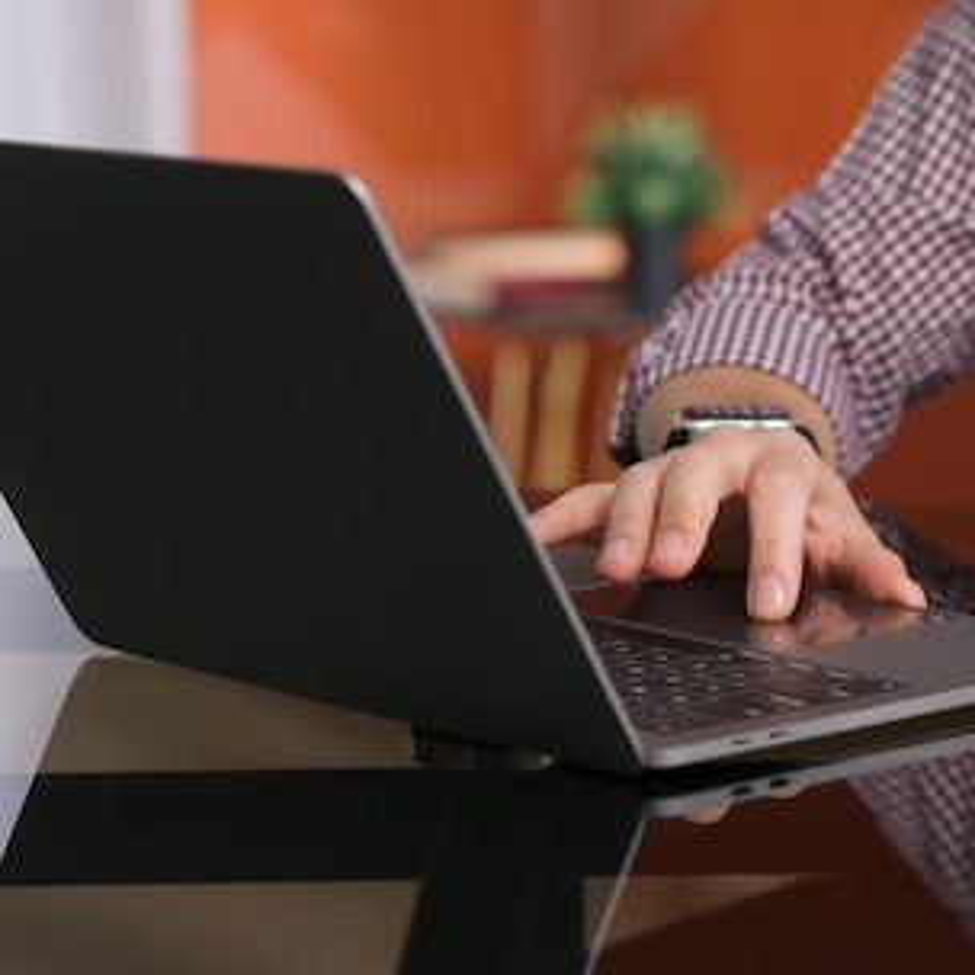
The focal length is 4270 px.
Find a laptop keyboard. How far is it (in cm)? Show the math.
Location: (713, 681)
Endpoints: (601, 662), (896, 687)
Apparent size = √((896 - 601)² + (687 - 662)²) = 296 px
Physical size ≈ 9.9 cm
Distance from the camera = focal length · physical size / apparent size = 4270 · 9.9 / 296 = 142.8 cm
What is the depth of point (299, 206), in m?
1.237
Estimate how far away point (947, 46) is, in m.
2.314
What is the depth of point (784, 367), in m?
2.138
